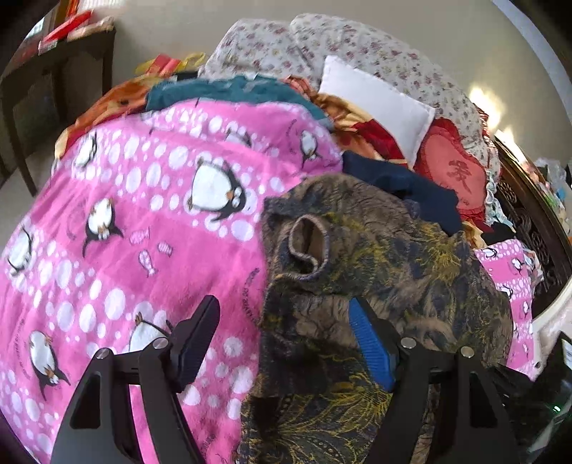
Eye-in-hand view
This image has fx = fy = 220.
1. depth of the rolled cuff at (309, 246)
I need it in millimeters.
Along the camera's viewing axis, the rolled cuff at (309, 246) is 150 millimeters out.
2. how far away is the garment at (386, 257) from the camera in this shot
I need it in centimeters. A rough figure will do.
Seen from the camera, the garment at (386, 257) lies at a depth of 18 centimeters.
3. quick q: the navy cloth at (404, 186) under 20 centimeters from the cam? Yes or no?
No
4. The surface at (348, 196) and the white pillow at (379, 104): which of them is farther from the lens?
Of the two, the surface at (348, 196) and the white pillow at (379, 104), the farther is the white pillow at (379, 104).
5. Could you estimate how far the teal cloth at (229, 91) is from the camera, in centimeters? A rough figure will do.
The teal cloth at (229, 91) lies at roughly 41 centimeters from the camera.
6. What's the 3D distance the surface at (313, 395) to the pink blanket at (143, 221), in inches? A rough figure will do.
The actual distance between the surface at (313, 395) and the pink blanket at (143, 221) is close to 8 inches.
